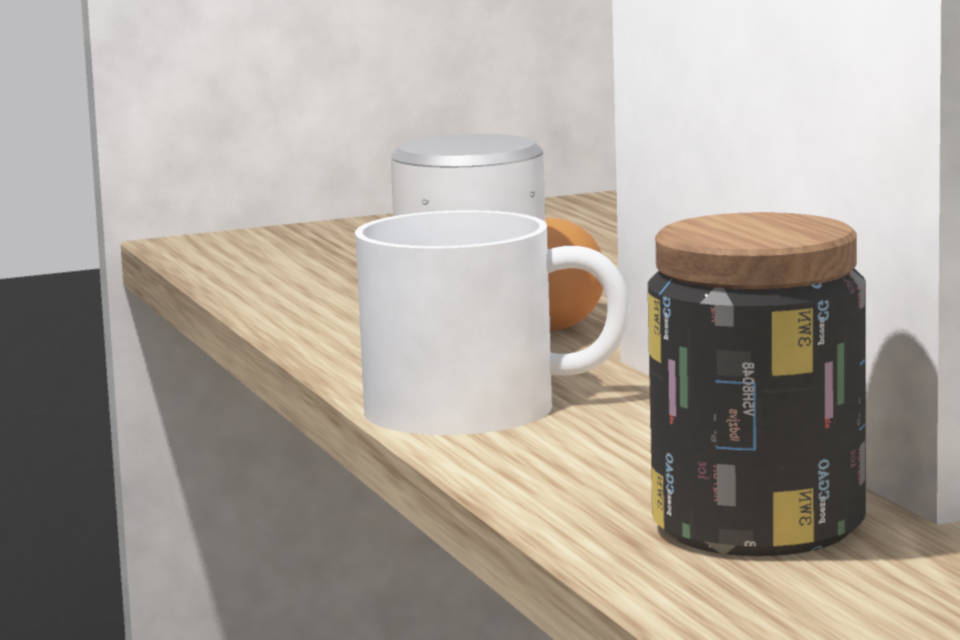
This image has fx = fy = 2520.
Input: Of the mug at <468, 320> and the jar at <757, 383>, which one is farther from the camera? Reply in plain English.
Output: The mug is the farther one.
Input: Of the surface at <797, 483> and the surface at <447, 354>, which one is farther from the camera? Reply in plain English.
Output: The surface at <447, 354> is the farther one.
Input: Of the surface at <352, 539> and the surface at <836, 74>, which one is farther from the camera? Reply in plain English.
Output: The surface at <352, 539> is the farther one.
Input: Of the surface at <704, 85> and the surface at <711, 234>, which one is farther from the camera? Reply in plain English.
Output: The surface at <704, 85> is the farther one.
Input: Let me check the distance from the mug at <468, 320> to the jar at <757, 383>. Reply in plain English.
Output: approx 218 mm
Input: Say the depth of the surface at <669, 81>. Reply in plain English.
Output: The surface at <669, 81> sits about 1156 mm away.
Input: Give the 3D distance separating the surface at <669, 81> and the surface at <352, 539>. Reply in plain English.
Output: About 614 mm apart.
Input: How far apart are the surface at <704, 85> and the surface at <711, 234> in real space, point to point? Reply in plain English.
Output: I'd say 189 mm.
